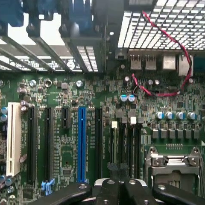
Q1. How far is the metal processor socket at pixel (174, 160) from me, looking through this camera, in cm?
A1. 20.5 cm

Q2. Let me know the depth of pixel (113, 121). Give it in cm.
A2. 19.6 cm

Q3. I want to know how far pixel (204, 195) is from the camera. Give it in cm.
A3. 20.3 cm

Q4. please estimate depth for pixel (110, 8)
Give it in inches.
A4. 4.2 in

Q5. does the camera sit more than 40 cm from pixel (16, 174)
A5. No

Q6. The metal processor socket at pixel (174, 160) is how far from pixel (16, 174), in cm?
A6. 19.9 cm

